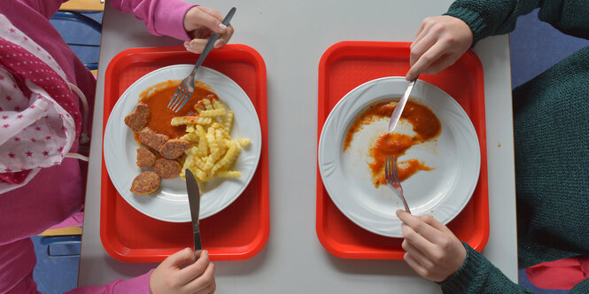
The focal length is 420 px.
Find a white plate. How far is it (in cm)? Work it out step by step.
Location: (421, 185)
Edges: (318, 158), (479, 160)
Size in pixels = sqrt((479 - 318)^2 + (160 - 158)^2) = 161 px
True size ≈ 26.1 cm
Distance = focal length * true size / size in pixels = 420 * 26.1 / 161 = 68.1 cm
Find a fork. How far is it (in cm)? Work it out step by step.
Location: (189, 79)
Edges: (172, 110), (233, 7)
Size in pixels = sqrt((233 - 172)^2 + (110 - 7)^2) = 120 px
True size ≈ 19.3 cm
Distance = focal length * true size / size in pixels = 420 * 19.3 / 120 = 67.5 cm
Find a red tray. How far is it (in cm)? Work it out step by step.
Location: (219, 227)
Edges: (182, 248), (196, 55)
Size in pixels = sqrt((196 - 182)^2 + (248 - 55)^2) = 194 px
True size ≈ 32.7 cm
Distance = focal length * true size / size in pixels = 420 * 32.7 / 194 = 70.8 cm
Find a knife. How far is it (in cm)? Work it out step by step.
Location: (194, 206)
Edges: (189, 169), (198, 249)
Size in pixels = sqrt((198 - 189)^2 + (249 - 169)^2) = 81 px
True size ≈ 11.9 cm
Distance = focal length * true size / size in pixels = 420 * 11.9 / 81 = 61.7 cm
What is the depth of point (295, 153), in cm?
70.4
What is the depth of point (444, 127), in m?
0.684
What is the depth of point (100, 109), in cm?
71.9
